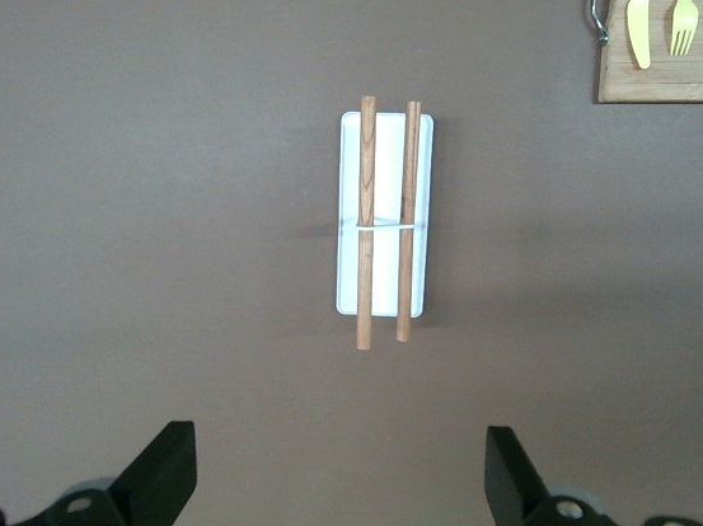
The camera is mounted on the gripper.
<question>Checking: how far is the spot at pixel (212, 17) from my camera right now? Measure in millimetres. A rough figure will do.</question>
<answer>563</answer>
<question>the depth at the spot at pixel (190, 311)? Measure in millimetres. A rough figure will do.</question>
<answer>624</answer>
<question>Depth reading at the spot at pixel (158, 9)? Measure in millimetres. A rough figure will do.</question>
<answer>565</answer>
<question>Estimate the distance between the camera and the spot at pixel (191, 304). Measure in millimetres. A rough figure will do.</question>
<answer>622</answer>
<question>Can you tell how far the spot at pixel (83, 404) is from the camera? Measure in millimetres. A rough figure will do.</question>
<answer>654</answer>
<question>Are the camera and the spot at pixel (219, 423) more than 1200 mm apart? Write 1 for yes and 0 for no.</question>
<answer>0</answer>
<question>What's the distance between the spot at pixel (191, 304) and the spot at pixel (190, 311)? Measure in millimetres. A rough figure will do.</question>
<answer>10</answer>
<question>what's the real distance the spot at pixel (83, 404) to the spot at pixel (219, 423)
Measure in millimetres. A rough figure will do.</question>
<answer>180</answer>
